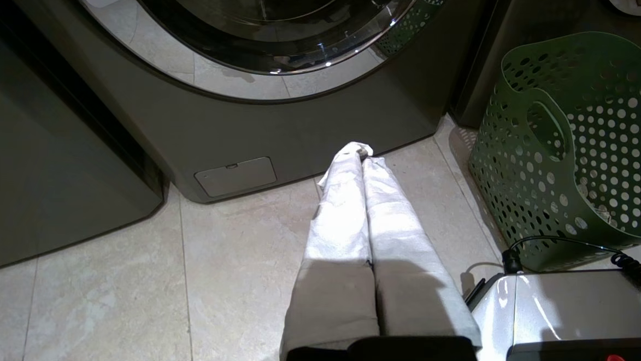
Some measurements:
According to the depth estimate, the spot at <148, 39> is 0.460 metres from the camera.
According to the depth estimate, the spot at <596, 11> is 0.658 metres from the camera.
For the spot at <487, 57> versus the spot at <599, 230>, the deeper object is the spot at <487, 57>.
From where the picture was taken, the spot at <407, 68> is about 0.662 metres away.
